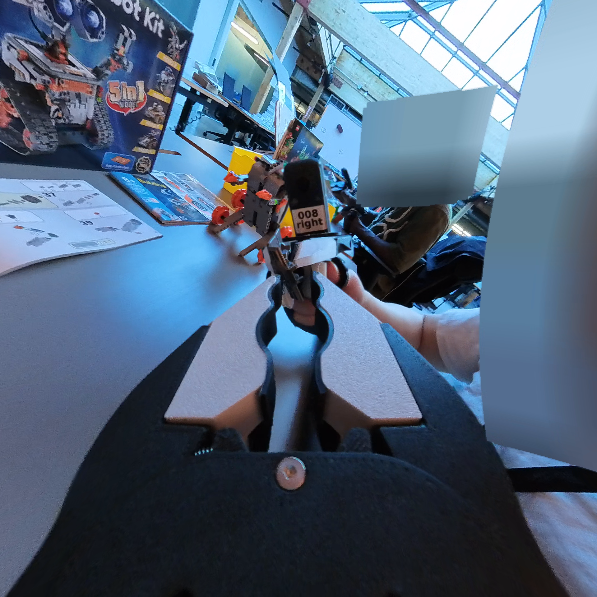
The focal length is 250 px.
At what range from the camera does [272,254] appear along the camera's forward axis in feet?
0.511

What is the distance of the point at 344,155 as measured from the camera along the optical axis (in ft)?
11.995

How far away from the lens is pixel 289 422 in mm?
242

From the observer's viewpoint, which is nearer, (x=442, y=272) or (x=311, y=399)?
(x=311, y=399)

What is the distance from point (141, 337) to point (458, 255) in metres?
1.249

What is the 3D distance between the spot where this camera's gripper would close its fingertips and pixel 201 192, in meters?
0.488

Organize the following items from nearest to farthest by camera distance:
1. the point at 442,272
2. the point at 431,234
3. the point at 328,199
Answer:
the point at 328,199 < the point at 431,234 < the point at 442,272

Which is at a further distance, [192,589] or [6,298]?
[6,298]

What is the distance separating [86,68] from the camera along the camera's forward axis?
0.285 meters

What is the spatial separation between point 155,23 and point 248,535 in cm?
50.4

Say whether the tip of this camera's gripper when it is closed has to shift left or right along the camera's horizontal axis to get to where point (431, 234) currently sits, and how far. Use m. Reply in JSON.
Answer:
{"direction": "right", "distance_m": 0.570}

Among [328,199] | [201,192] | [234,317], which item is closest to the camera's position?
[234,317]

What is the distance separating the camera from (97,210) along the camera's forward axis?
12.16 inches

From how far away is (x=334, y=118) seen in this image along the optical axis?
11.521 feet

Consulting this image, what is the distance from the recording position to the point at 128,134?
378mm

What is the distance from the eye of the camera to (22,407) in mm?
146

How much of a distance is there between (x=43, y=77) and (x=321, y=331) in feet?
1.312

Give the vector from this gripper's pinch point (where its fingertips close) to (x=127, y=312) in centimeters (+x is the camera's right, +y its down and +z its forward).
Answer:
(-15.7, 2.7, 7.8)

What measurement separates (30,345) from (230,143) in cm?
494.7

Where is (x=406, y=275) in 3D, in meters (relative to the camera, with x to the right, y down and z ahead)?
(0.543, -0.116, 1.255)

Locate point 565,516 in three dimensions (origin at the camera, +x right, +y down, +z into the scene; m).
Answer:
(0.194, 0.158, 0.182)

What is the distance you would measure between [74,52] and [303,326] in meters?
0.384

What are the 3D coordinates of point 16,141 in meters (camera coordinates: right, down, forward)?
(-0.311, -0.174, 0.277)

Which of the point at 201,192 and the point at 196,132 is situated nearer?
the point at 201,192

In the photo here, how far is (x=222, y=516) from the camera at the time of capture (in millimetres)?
45

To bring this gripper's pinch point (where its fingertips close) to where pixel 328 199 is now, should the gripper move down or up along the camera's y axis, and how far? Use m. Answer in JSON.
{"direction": "up", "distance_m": 0.377}

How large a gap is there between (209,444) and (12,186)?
37.3 centimetres
